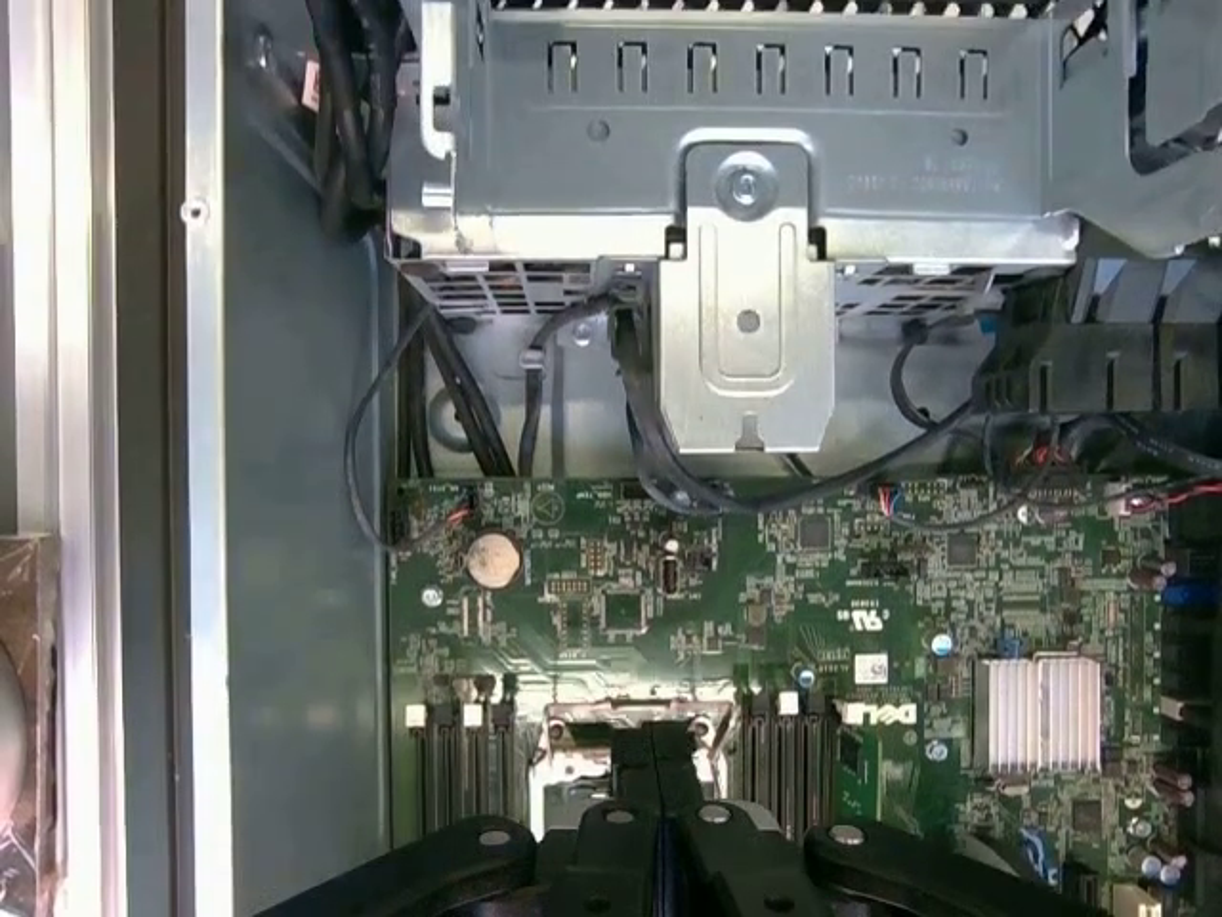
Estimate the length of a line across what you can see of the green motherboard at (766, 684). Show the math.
Actual size ≈ 30.0 cm
Edge pixels: (392, 676), (1158, 694)
Size in the image = √((1158 - 392)² + (694 - 676)²) = 766 px
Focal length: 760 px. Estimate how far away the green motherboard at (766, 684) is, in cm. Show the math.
Distance = focal length · actual size / size in the image = 760 · 30.0 / 766 = 29.8 cm
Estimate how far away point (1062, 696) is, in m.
0.287
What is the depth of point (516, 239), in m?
0.205
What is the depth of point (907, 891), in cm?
9.2
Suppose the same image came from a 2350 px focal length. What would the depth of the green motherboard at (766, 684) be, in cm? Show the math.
Distance = focal length · actual size / size in the image = 2350 · 30.0 / 766 = 92.0 cm
